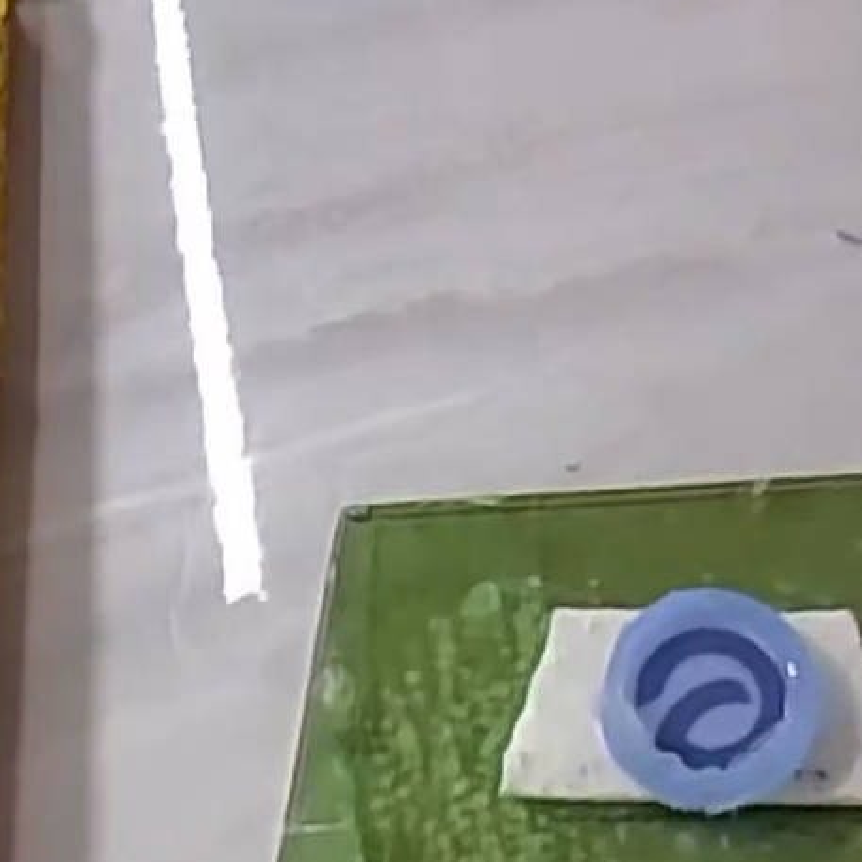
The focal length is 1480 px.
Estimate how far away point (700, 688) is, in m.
0.180
